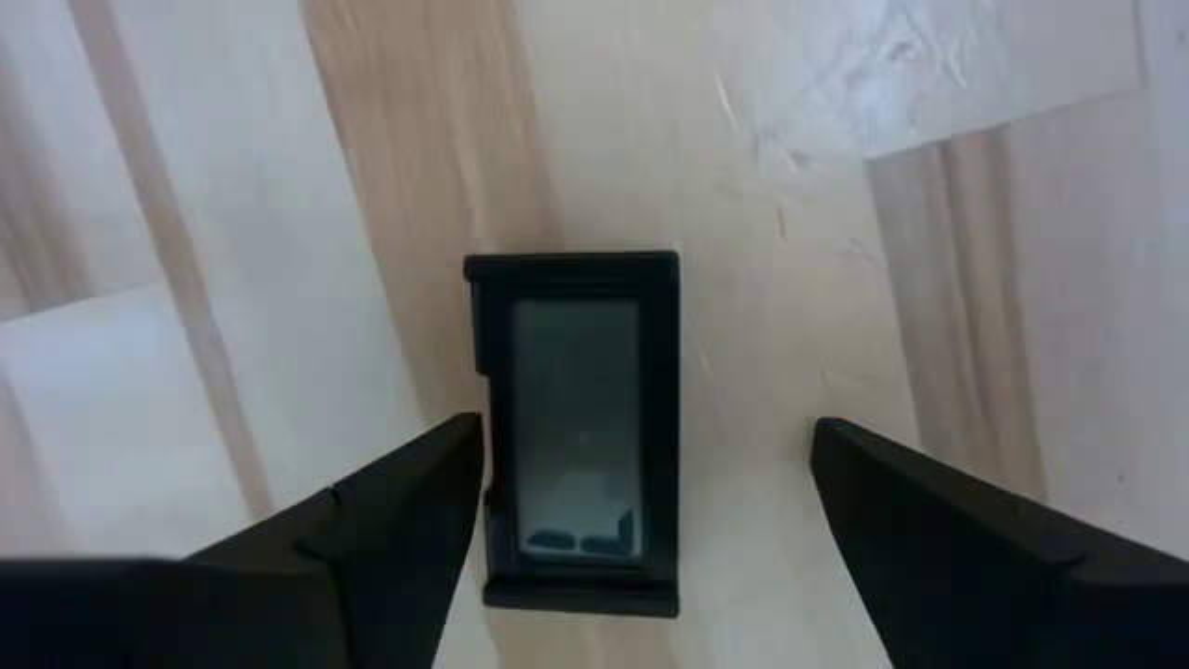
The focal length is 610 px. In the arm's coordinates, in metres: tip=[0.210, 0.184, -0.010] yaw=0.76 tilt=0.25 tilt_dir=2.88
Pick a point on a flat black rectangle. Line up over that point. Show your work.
Flat black rectangle: at (571, 432)
Going straight down, the gripper lands at: (652, 441)
Offset right in the image ≈ -0.015 m
Offset up in the image ≈ 0.002 m
Image right, in the arm's axes = (cos(yaw), sin(yaw)) = (cos(0.76), sin(0.76)) = (0.725, 0.689)
Image up, in the arm's axes = (-sin(yaw), cos(yaw)) = (-0.689, 0.725)
Move = offset right × image right + offset up × image up = -0.015 × (0.725, 0.689) + 0.002 × (-0.689, 0.725) = (-0.012, -0.009) m
New position = tip + move = (0.210, 0.184) + (-0.012, -0.009) = (0.198, 0.175) m
Distance to move = √((-0.012)² + (-0.009)²) = 0.015 m
Lined up before moving (within 0.02 m)? 0.015 < 0.02, so yes
